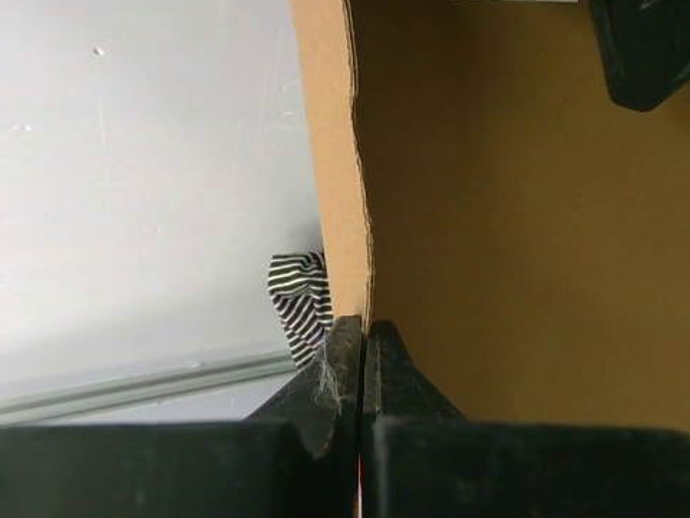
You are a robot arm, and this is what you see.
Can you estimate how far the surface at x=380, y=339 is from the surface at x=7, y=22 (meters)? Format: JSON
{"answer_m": 0.392}

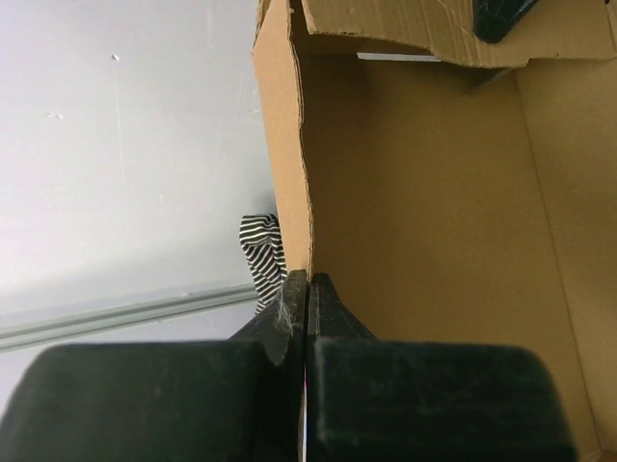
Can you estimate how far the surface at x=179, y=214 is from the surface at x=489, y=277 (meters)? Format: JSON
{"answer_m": 0.451}

